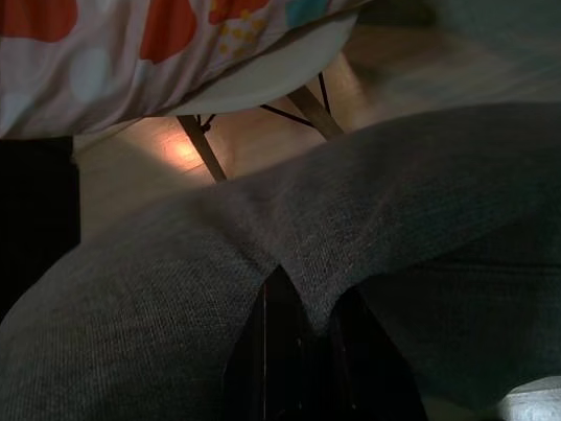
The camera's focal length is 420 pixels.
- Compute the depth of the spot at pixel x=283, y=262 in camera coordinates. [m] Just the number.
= 0.098
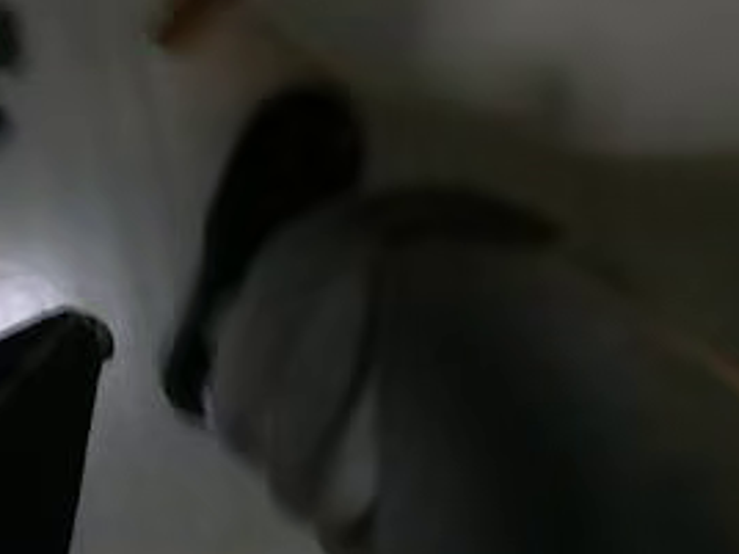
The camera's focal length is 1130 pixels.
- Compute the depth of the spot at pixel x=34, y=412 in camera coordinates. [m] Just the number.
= 0.094
